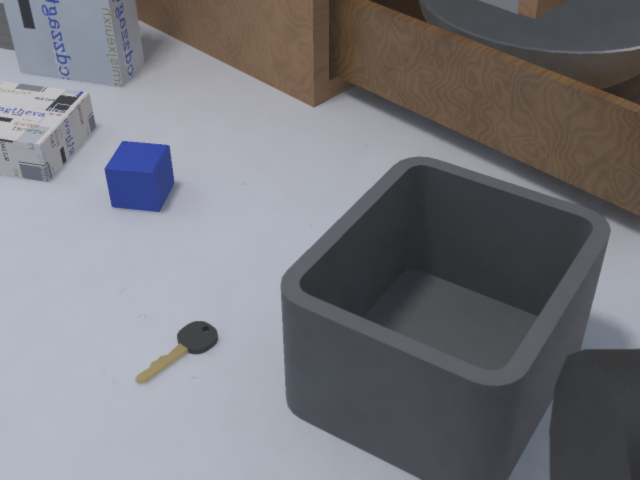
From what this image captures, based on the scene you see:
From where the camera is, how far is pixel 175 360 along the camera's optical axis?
1.423 ft

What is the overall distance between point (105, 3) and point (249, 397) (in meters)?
0.329

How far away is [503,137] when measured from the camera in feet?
1.790

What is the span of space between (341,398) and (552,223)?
5.21 inches

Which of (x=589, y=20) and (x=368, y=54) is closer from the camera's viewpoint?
(x=368, y=54)

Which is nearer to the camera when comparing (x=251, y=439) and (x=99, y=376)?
(x=251, y=439)

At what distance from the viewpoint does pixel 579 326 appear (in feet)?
1.340

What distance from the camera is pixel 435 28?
21.73 inches

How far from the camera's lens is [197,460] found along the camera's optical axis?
0.388 metres

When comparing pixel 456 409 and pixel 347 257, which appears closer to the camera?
pixel 456 409

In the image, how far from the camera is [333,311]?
35.7cm

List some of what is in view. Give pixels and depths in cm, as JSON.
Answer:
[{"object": "key", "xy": [187, 343], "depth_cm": 43.9}, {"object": "bin", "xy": [447, 295], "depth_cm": 46.7}]

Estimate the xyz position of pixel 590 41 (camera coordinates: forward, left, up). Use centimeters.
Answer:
(65.3, -20.1, 14.8)

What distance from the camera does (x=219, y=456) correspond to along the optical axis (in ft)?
1.278

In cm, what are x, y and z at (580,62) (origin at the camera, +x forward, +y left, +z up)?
(53.4, -15.9, 10.8)

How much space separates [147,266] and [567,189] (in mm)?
261

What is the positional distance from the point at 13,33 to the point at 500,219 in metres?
0.409

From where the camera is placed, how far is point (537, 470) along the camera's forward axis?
15.06 inches
